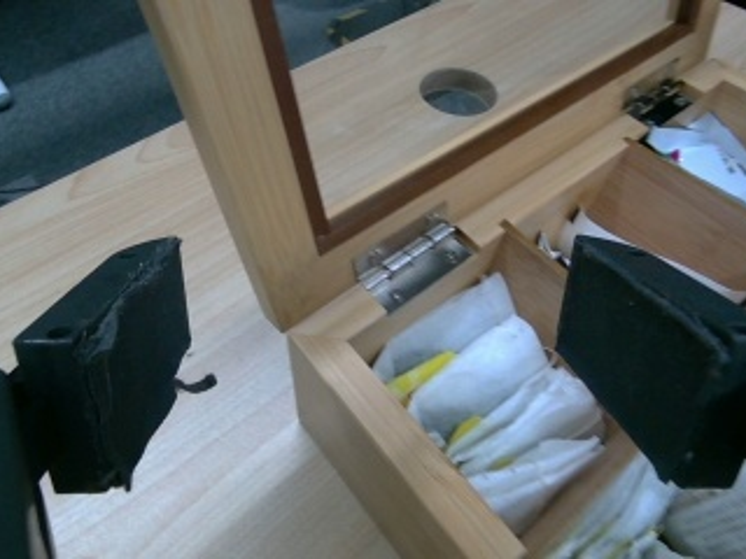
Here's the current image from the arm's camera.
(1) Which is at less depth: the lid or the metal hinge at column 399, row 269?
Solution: metal hinge
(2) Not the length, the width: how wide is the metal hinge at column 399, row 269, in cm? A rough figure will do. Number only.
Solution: 2
